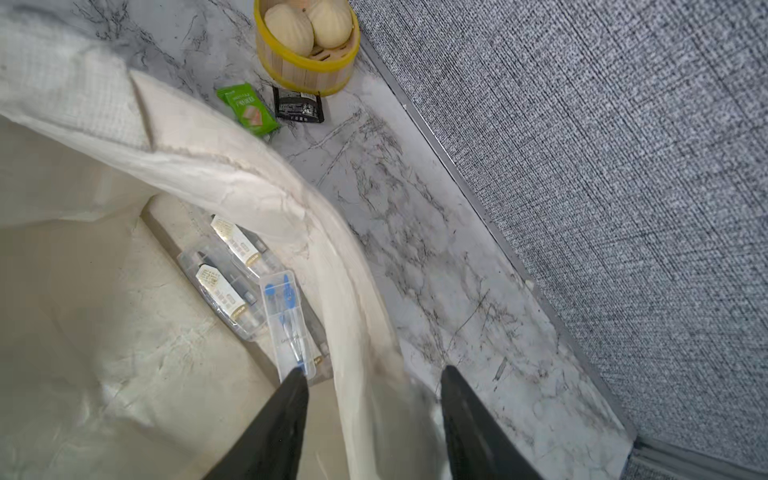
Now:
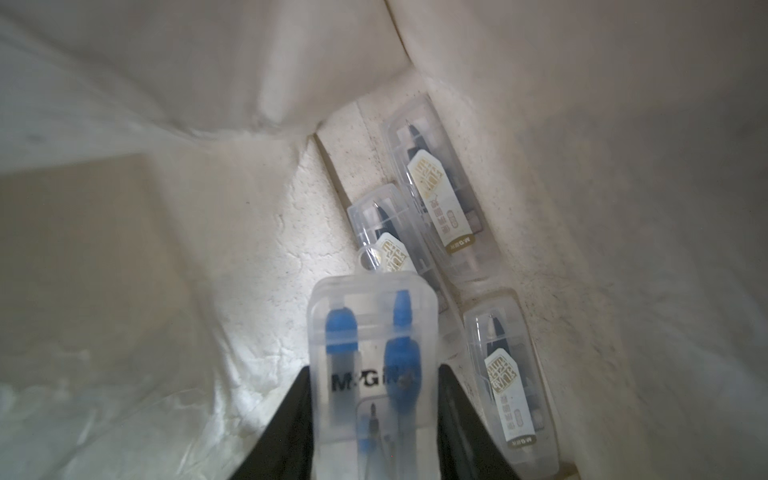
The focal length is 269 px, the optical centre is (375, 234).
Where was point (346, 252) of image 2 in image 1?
[176, 281]
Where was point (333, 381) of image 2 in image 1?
moved
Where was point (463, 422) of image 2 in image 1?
on the gripper
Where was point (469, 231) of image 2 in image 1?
[252, 254]
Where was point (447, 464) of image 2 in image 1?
on the gripper
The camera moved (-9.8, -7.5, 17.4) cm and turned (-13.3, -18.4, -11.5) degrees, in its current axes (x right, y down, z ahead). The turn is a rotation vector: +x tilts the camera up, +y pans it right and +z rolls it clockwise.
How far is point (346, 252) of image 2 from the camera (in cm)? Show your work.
Same point in image 1: (176, 281)
Lens distortion: small
Corrected for the turn = (176, 281) rotated by (13.3, 18.4, 11.5) degrees = (288, 189)
Parallax in y = 189 − 252 = -63 px
Pixels from centre = 189 − 234 = -45 px
Depth = (focal length × move down − pixels from centre × move ahead) / parallax = (269 × (-7.5) − (-45) × 17.4) / (-63) = (-2017.5 − (-783)) / (-63) = -1234.5 / (-63) = 19.6 cm
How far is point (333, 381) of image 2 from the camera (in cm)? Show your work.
Same point in image 1: it moved, so can't triangulate
Depth ≈ 7.3 cm
